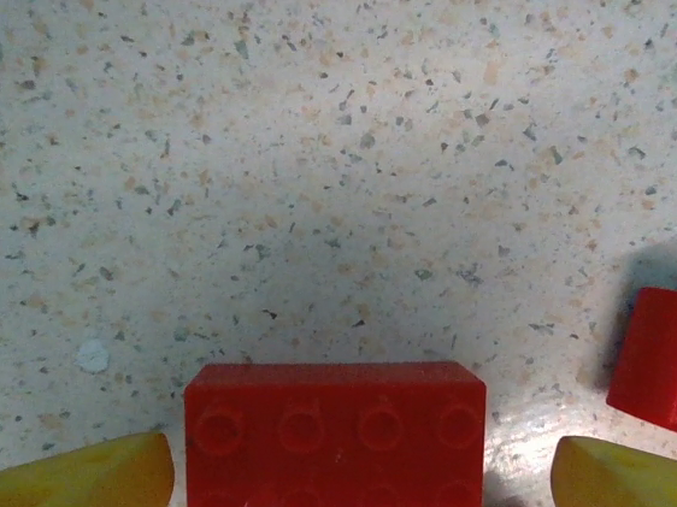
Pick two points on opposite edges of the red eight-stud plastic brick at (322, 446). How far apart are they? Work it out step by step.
Actual size ≈ 6.2 cm
Opposite edges: (186, 448), (483, 444)
Size in pixels = √((483 − 186)² + (448 − 444)²) = 297 px
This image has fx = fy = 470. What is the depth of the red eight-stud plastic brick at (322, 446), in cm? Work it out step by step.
Depth = focal length × actual size ÷ size in pixels = 470 × 6.2 ÷ 297 = 9.8 cm
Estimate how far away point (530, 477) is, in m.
0.124
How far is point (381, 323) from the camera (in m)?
0.117
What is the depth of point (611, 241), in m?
0.121
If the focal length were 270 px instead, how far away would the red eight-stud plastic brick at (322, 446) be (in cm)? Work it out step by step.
Depth = focal length × actual size ÷ size in pixels = 270 × 6.2 ÷ 297 = 5.6 cm
